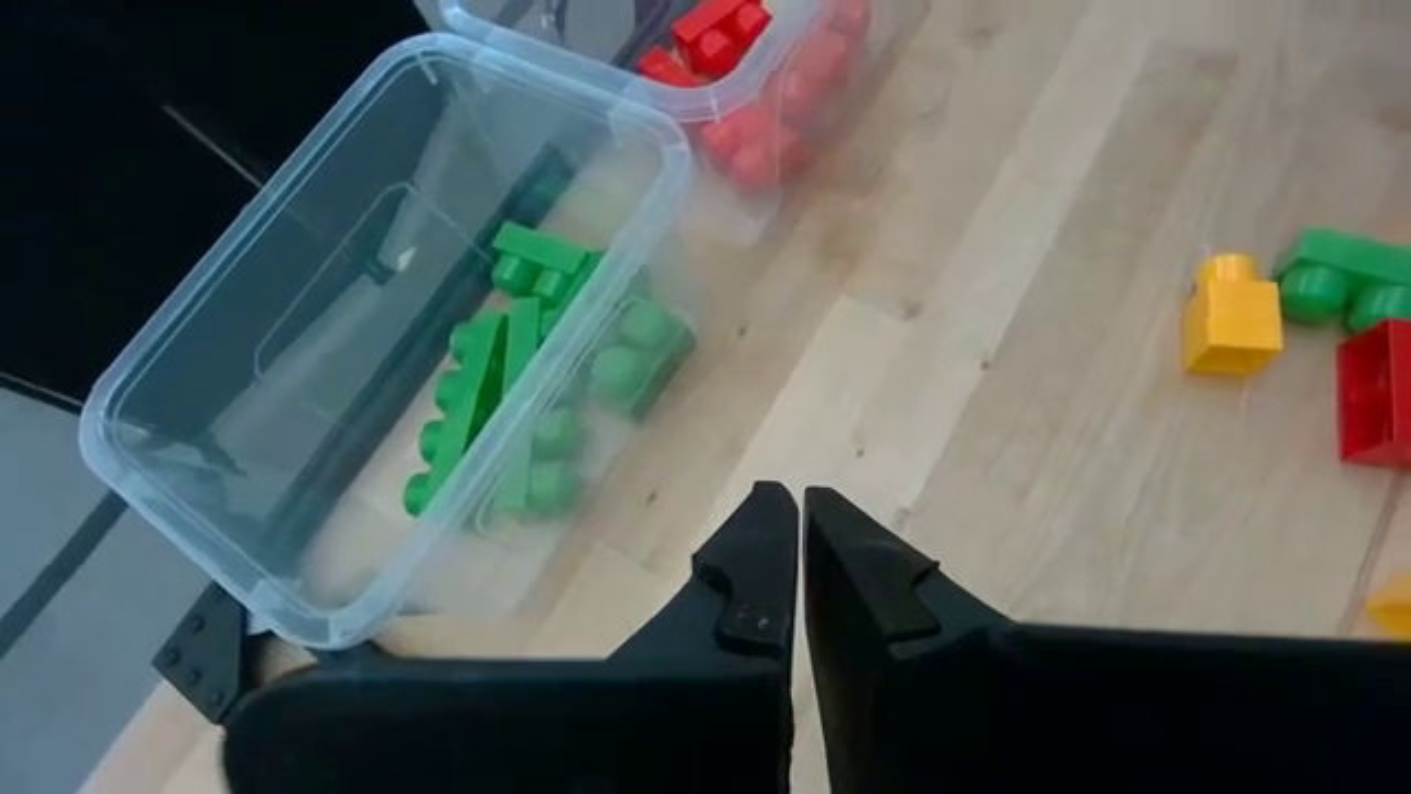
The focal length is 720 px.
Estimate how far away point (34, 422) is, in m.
1.762
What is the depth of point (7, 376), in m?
1.258
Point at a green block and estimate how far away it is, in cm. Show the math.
Position in the image: (1345, 272)
Edge pixels: (1338, 315), (1353, 235)
Size in pixels = sqrt((1353 - 1338)^2 + (315 - 235)^2) = 81 px
True size: about 3.9 cm
Distance from the camera = focal length * true size / size in pixels = 720 * 3.9 / 81 = 34.7 cm
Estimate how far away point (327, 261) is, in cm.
38.2
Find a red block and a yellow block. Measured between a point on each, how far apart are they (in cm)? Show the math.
Red block: at (1374, 353), depth: about 33.6 cm
Yellow block: at (1231, 327), depth: about 34.5 cm
Offset across the image: about 6.3 cm
Depth offset = 34.5 - 33.6 = 0.9 cm
Distance = sqrt(offset across the image^2 + depth offset^2) = sqrt(6.3^2 + 0.9^2) = 6.4 cm
